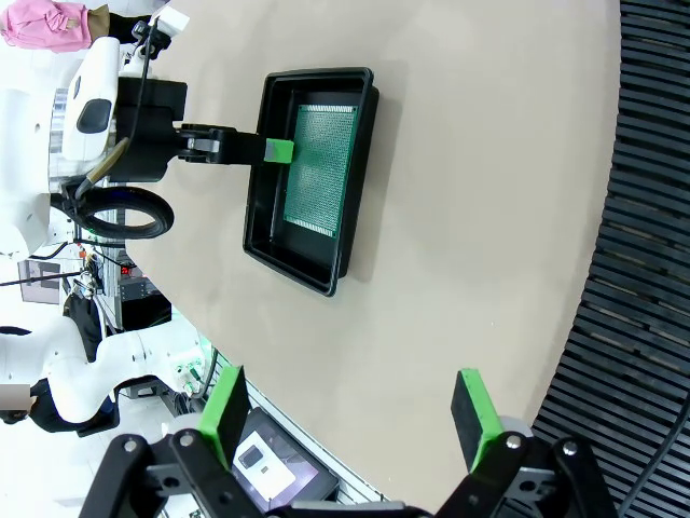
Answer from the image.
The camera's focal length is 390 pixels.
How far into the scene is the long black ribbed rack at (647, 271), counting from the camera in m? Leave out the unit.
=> 0.162
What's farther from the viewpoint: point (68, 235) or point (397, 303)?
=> point (68, 235)
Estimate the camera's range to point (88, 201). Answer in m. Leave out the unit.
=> 0.265
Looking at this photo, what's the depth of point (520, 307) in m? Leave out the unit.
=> 0.240
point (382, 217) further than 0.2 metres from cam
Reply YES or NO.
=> YES
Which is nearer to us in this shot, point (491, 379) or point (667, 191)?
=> point (667, 191)
